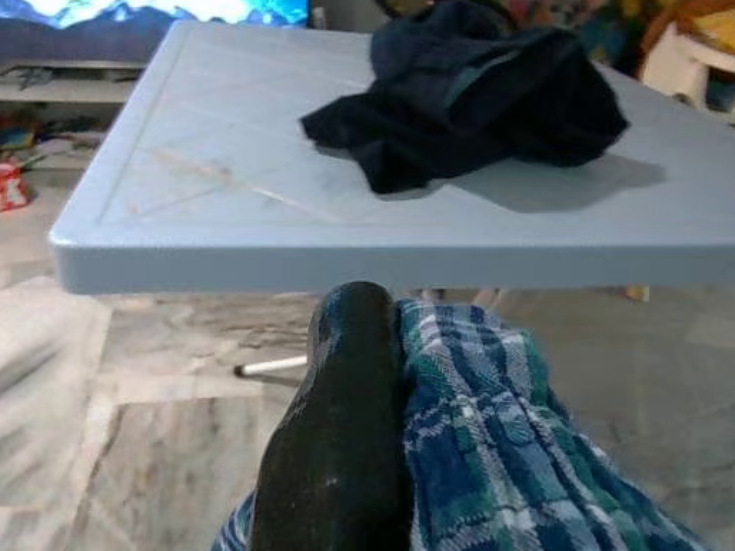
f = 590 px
pixel x=7, y=457 distance to camera (cm)	103
range to pixel x=265, y=181 (cm)	50
pixel x=69, y=241 camera distance (cm)	40
pixel x=412, y=228 or pixel x=338, y=118 in front	pixel x=412, y=228
pixel x=672, y=533 range from camera (cm)	6
depth at pixel x=366, y=209 (cm)	48
